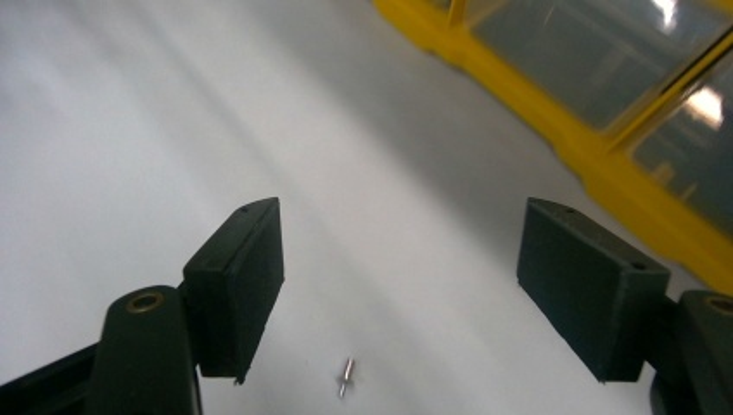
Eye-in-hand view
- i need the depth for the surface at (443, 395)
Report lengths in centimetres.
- 18.0 cm
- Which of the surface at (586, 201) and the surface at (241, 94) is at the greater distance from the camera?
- the surface at (241, 94)
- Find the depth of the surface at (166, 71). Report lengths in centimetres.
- 26.1 cm
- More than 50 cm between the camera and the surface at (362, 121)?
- no
